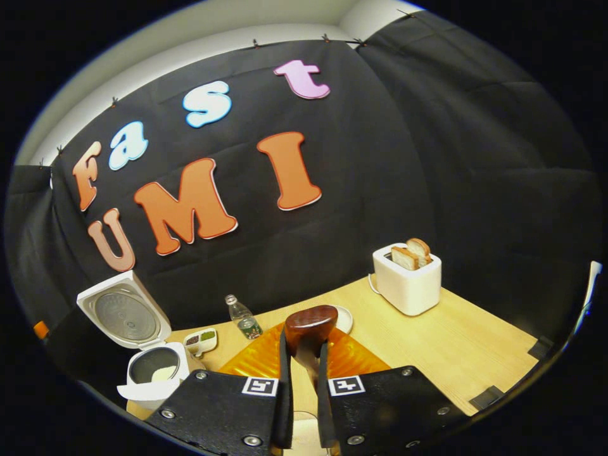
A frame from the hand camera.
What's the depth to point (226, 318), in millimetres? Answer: 724 mm.
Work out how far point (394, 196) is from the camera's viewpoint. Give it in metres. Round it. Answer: 0.72 m.
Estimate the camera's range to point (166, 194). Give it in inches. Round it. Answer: 23 in.
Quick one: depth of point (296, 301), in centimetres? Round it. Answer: 75 cm.
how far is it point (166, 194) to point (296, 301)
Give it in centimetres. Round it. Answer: 68 cm.
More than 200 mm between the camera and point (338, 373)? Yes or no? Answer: No.
